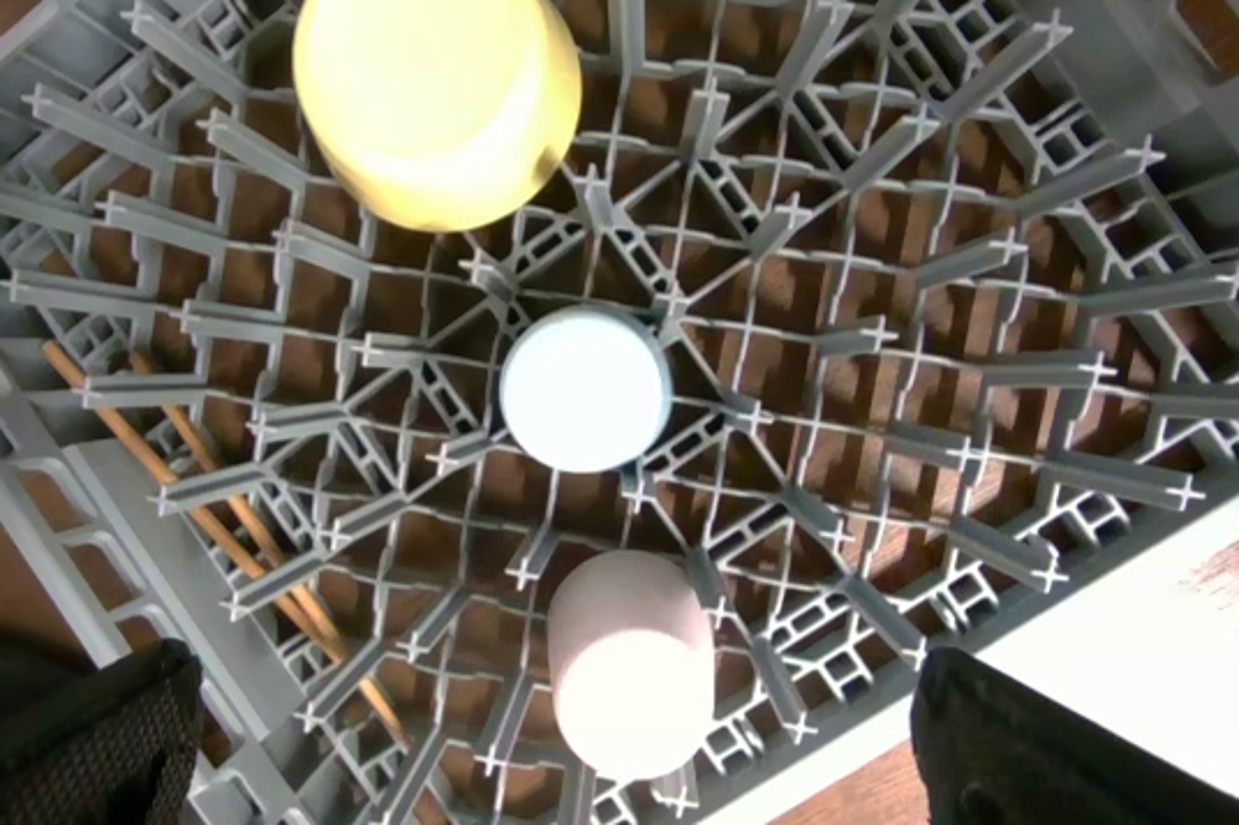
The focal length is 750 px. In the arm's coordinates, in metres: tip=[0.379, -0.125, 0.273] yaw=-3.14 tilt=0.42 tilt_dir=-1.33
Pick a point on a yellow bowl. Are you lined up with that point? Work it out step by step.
Yellow bowl: at (433, 72)
Spot straight below the gripper: (611, 465)
Gap right in the image ~ -0.067 m
Gap up in the image ~ 0.155 m
Image right, in the arm's axes = (cos(yaw), sin(yaw)) = (cos(-3.14), sin(-3.14)) = (-1.000, -0.002)
Image up, in the arm's axes = (-sin(yaw), cos(yaw)) = (0.002, -1.000)
Move = gap right * image right + gap up * image up = -0.067 * (-1.000, -0.002) + 0.155 * (0.002, -1.000) = (0.067, -0.155) m
Target = tip + move = (0.379, -0.125) + (0.067, -0.155) = (0.446, -0.280) m
Length of the move = sqrt(0.067**2 + (-0.155)**2) = 0.169 m
Lined up (within 0.02 m)? 0.169 >= 0.02, so no
